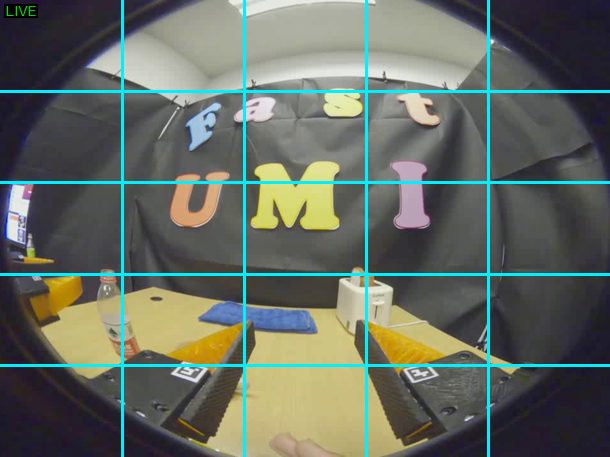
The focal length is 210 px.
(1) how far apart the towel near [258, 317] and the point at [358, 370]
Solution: roughly 39.3 cm
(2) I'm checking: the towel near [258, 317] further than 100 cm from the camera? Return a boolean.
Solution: false
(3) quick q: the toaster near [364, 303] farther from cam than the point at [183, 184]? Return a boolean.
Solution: false
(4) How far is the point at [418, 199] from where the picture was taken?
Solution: roughly 69.4 cm
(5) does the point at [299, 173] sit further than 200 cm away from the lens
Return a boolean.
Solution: false
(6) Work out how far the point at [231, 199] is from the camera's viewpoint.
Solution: roughly 87.2 cm
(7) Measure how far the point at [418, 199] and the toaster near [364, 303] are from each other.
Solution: roughly 48.0 cm
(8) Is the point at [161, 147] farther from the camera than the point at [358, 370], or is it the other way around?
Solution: the point at [161, 147]
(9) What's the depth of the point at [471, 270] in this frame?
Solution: roughly 60.7 cm
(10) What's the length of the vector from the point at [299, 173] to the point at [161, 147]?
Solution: roughly 81.7 cm
